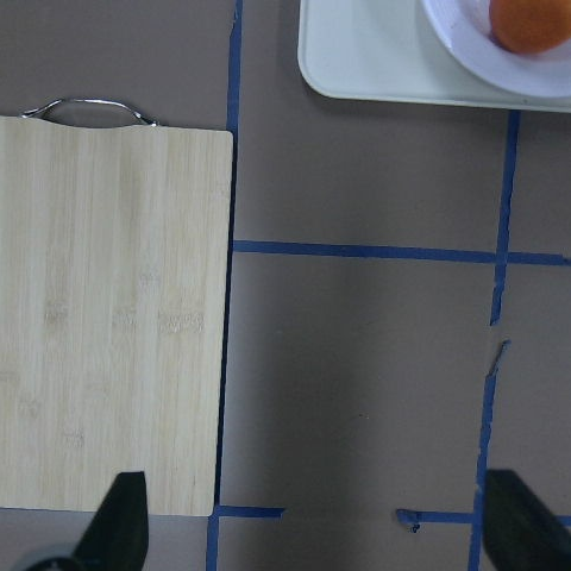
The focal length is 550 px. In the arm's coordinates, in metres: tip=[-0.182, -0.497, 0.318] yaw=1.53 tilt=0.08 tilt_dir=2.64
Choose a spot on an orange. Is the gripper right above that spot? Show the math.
Orange: at (538, 19)
Going straight down, the gripper lands at: (271, 337)
Error right in the picture ≈ 0.204 m
Error up in the picture ≈ 0.245 m
Picture right, in the arm's axes = (cos(yaw), sin(yaw)) = (cos(1.53), sin(1.53)) = (0.041, 0.999)
Picture up, in the arm's axes = (-sin(yaw), cos(yaw)) = (-0.999, 0.041)
Move = error right × picture right + error up × picture up = 0.204 × (0.041, 0.999) + 0.245 × (-0.999, 0.041) = (-0.236, 0.214) m
Target = tip + move = (-0.182, -0.497) + (-0.236, 0.214) = (-0.418, -0.283) m
Distance to move = √((-0.236)² + 0.214²) = 0.319 m
Lined up (within 0.02 m)? 0.319 ≥ 0.02, so no
